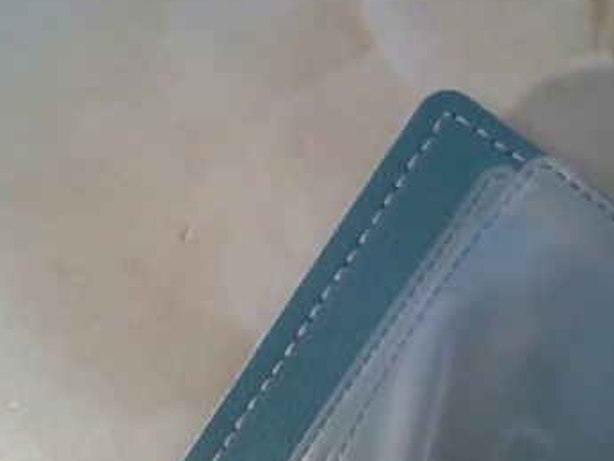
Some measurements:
The marbled table at pixel (47, 141) is at a depth of 10.3 cm.
In this image, the depth of the small teal-blue folding card holder at pixel (282, 406) is roughly 9.7 cm.
The direct distance between the small teal-blue folding card holder at pixel (282, 406) and the marbled table at pixel (47, 141) works out to 4.9 cm.
Measured in 3D, the distance from the surface at (337, 442) to the surface at (387, 331) is 1.7 cm.
Seen from the camera, the surface at (63, 13) lies at a depth of 10.5 cm.
The surface at (387, 331) appears at a camera distance of 9.7 cm.
The camera is separated from the surface at (337, 442) by 9.3 cm.
